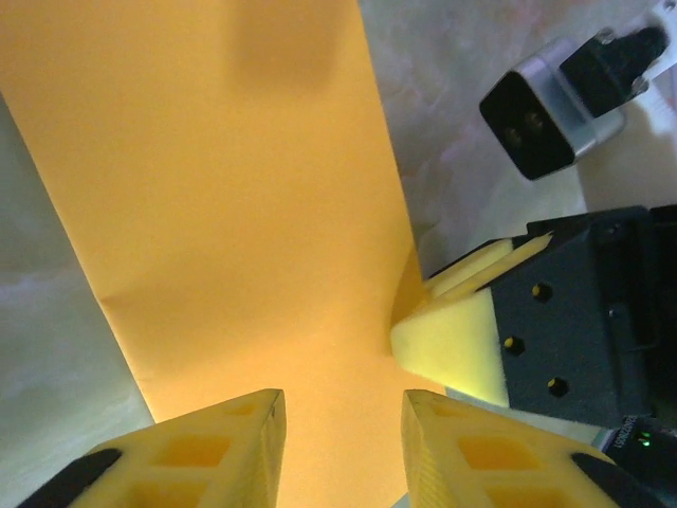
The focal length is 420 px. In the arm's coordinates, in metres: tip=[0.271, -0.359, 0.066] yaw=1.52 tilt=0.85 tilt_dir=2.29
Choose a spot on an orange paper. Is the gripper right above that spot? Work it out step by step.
Orange paper: pixel (233, 191)
Going straight down, the gripper lands at: (255, 353)
Error right in the image: about -0.010 m
Error up in the image: about 0.050 m
Image right, in the arm's axes = (cos(yaw), sin(yaw)) = (cos(1.52), sin(1.52)) = (0.051, 0.999)
Image up, in the arm's axes = (-sin(yaw), cos(yaw)) = (-0.999, 0.051)
Move = error right * image right + error up * image up = -0.010 * (0.051, 0.999) + 0.050 * (-0.999, 0.051) = (-0.050, -0.007) m
Target = tip + move = (0.271, -0.359) + (-0.050, -0.007) = (0.221, -0.366) m
Length of the move = sqrt((-0.050)^2 + (-0.007)^2) = 0.050 m
Lined up (within 0.02 m)? 0.050 >= 0.02, so no
